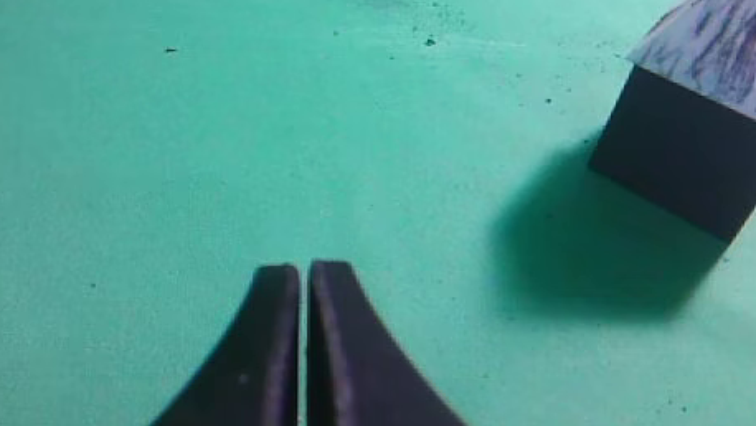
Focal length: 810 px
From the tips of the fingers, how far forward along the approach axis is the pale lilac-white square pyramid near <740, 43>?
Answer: 19.3 centimetres
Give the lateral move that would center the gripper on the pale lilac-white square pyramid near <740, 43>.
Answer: 16.2 centimetres right
